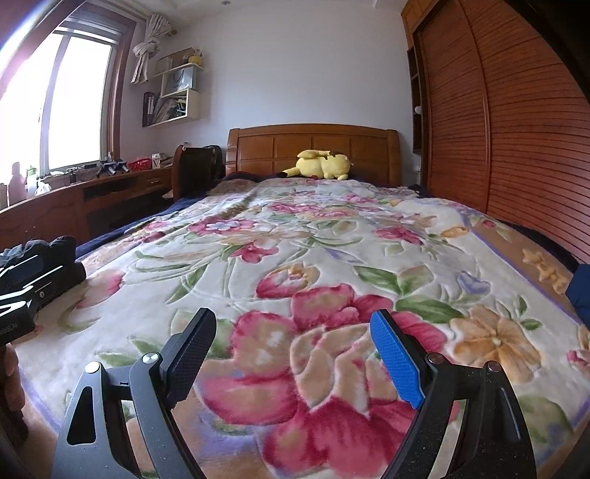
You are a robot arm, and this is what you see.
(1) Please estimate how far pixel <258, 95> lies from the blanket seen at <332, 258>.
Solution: Estimated: 6.0 ft.
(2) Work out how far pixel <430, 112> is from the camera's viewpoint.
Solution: Looks like 3.8 ft.
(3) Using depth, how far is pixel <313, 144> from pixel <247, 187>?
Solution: Roughly 2.2 ft.
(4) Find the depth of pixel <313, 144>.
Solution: Depth: 5.4 ft.
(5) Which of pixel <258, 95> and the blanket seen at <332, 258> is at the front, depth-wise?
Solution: It looks like the blanket seen at <332, 258> is nearer.
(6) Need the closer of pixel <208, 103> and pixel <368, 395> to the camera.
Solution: It's pixel <368, 395>.
